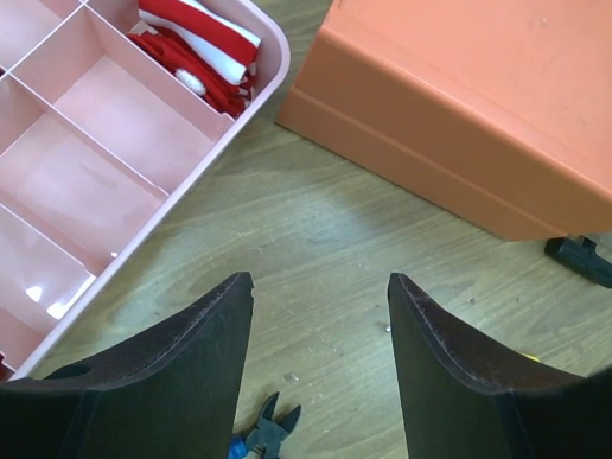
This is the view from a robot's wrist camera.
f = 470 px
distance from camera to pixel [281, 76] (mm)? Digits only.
287

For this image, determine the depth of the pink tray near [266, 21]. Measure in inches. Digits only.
11.3

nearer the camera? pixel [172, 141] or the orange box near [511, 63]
orange box near [511, 63]

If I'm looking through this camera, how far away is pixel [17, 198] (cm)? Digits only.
32.4

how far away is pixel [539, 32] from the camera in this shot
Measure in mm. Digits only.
258

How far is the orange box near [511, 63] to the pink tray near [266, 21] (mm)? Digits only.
149

